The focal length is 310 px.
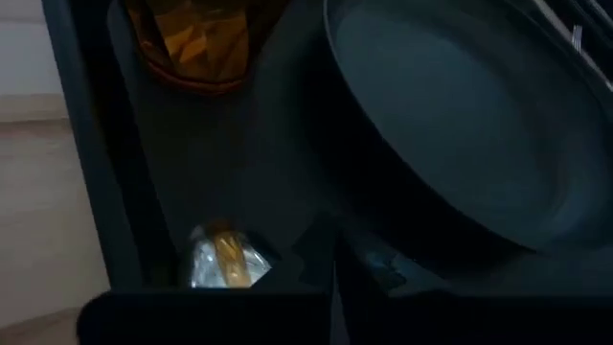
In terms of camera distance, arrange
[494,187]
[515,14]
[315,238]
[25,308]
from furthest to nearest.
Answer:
[515,14], [494,187], [25,308], [315,238]

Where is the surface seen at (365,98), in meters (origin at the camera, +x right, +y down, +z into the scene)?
(0.037, -0.051, 0.203)

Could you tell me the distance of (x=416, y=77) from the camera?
0.234 metres

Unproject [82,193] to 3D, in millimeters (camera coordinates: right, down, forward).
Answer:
(-91, 7, 124)

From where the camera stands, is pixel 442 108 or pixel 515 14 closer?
pixel 442 108

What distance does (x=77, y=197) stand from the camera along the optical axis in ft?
0.402

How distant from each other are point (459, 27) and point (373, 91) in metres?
0.140

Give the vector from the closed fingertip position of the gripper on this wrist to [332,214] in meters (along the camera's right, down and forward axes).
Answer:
(0.003, 0.001, 0.052)

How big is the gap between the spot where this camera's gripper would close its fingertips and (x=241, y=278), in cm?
4.6

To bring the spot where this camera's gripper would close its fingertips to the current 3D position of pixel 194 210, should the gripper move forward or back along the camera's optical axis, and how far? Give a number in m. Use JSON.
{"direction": "forward", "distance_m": 0.026}

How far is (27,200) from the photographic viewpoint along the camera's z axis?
0.382ft

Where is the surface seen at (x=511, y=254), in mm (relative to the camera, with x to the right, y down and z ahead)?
(127, 49, 191)

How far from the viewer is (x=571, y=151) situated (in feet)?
0.782

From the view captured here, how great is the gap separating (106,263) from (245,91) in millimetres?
107

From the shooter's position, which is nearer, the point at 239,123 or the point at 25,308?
the point at 25,308

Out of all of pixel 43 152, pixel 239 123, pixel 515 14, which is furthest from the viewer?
pixel 515 14

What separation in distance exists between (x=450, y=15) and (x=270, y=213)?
9.90 inches

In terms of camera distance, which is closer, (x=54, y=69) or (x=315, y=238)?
(x=315, y=238)

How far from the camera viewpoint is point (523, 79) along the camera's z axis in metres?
0.271

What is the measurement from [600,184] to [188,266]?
0.281m

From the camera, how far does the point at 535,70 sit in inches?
10.70

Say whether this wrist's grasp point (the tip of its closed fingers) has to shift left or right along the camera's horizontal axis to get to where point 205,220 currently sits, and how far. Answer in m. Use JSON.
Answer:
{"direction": "left", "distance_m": 0.055}

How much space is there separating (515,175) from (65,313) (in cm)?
26.5

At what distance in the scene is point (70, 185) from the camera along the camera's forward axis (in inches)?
4.86

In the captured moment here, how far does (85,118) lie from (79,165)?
2.2cm

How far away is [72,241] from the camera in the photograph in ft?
0.382

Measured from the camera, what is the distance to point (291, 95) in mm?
185
